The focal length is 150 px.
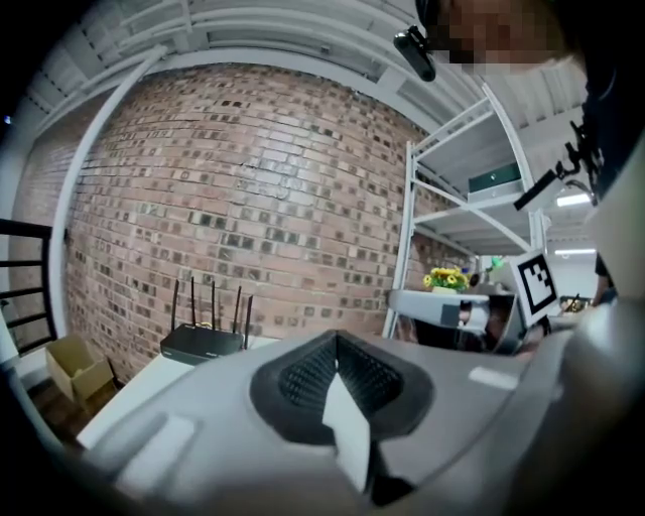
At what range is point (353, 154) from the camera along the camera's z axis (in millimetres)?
711

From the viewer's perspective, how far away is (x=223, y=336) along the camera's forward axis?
0.44m

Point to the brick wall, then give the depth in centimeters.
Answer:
(251, 201), 58.1 centimeters

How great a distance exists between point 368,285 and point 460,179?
3.196 feet

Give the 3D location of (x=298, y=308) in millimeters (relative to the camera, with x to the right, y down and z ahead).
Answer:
(-119, 237, 632)

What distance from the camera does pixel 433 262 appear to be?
0.86 m

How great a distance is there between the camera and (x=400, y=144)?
0.81 meters

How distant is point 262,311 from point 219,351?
0.25 meters

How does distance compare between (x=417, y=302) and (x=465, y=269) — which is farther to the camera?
(x=465, y=269)

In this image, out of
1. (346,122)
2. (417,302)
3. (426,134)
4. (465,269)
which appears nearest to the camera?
(417,302)

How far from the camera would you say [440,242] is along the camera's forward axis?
2.908 ft

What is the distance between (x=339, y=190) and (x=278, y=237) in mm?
356

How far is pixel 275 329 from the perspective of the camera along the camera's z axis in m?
0.60

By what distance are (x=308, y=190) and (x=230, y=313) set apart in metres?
0.64

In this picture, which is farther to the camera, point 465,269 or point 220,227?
point 465,269

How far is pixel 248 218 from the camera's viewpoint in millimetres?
579

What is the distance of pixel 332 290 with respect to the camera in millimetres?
675

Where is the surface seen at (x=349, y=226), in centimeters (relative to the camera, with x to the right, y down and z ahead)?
(10.8, -13.4, 70.0)
